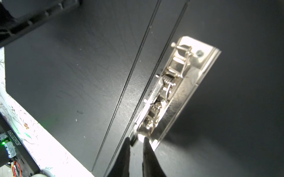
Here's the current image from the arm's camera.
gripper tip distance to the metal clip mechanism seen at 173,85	6.1 centimeters
